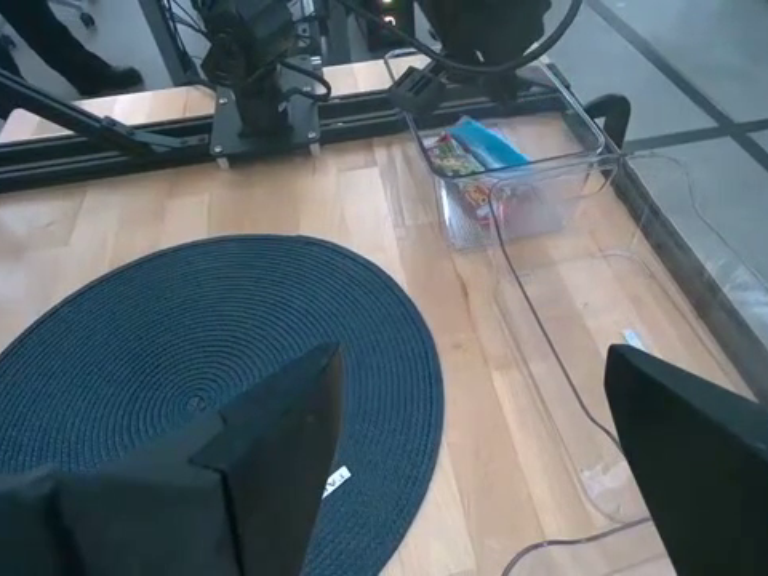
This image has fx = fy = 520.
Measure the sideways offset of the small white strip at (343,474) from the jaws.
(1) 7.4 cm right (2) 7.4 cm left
2
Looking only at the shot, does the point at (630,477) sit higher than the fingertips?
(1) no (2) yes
1
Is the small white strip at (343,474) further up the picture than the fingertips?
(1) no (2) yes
1
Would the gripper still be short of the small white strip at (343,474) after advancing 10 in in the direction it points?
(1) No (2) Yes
1
